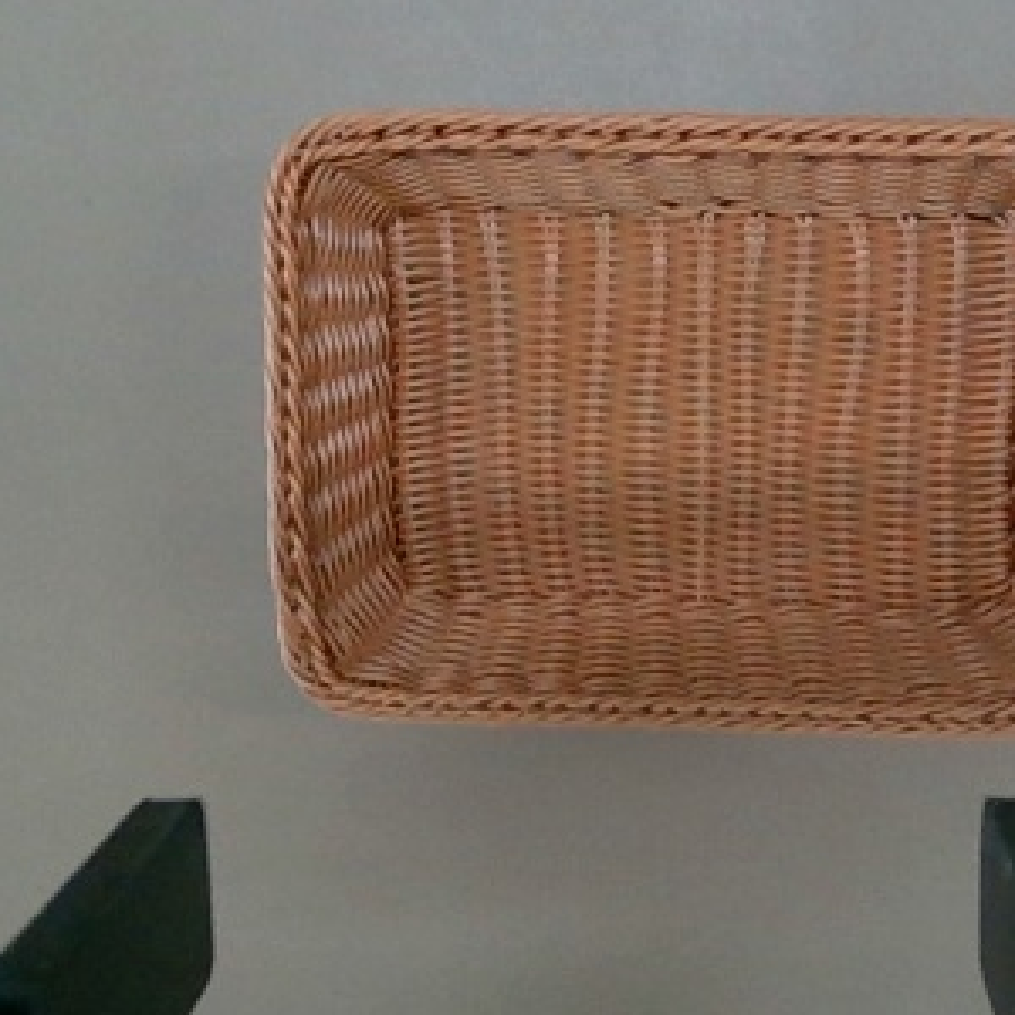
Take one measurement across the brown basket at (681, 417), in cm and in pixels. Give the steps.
Physical span ≈ 24.2 cm
Edges: (694, 721), (709, 115)
Apparent span = √((709 - 694)² + (721 - 115)²) = 606 px
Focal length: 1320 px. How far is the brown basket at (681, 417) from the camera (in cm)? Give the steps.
Depth = focal length · physical span / apparent span = 1320 · 24.2 / 606 = 52.7 cm
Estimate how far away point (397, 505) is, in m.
0.585
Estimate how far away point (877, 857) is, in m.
0.596
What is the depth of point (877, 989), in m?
0.602
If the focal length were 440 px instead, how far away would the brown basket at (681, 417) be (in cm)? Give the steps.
Depth = focal length · physical span / apparent span = 440 · 24.2 / 606 = 17.6 cm
